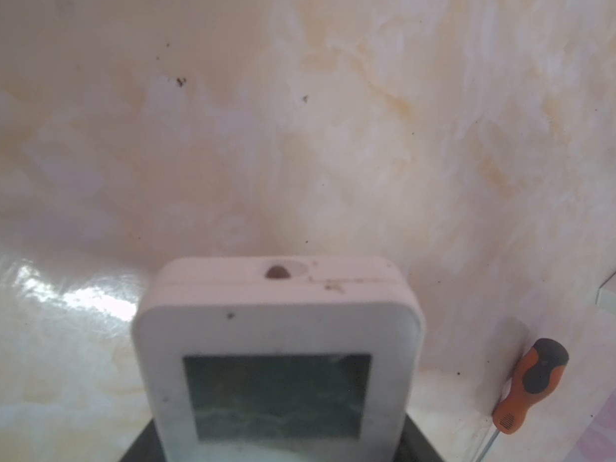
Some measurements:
Say the depth of the remote control located at (276, 326).
[A] 1.5 cm
[B] 2.9 cm
[C] 5.9 cm
[D] 12.0 cm
[C] 5.9 cm
Find the depth of pixel (467, 316).
[A] 25.9 cm
[B] 12.7 cm
[A] 25.9 cm
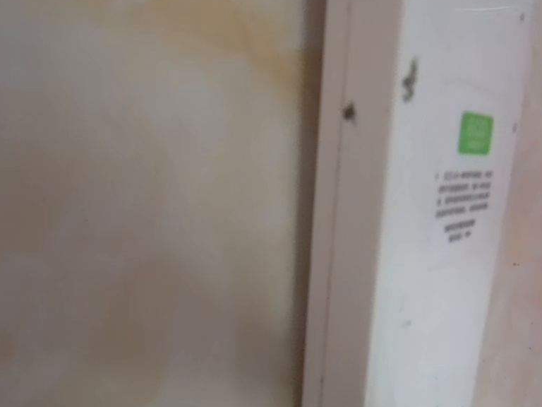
Say the depth of the remote control located at (430, 233).
[A] 1.9 cm
[B] 3.8 cm
[C] 7.9 cm
[C] 7.9 cm
Find the depth of the green square sticker located at (476, 132).
[A] 37.9 cm
[B] 13.9 cm
[C] 8.5 cm
[D] 23.0 cm
[C] 8.5 cm
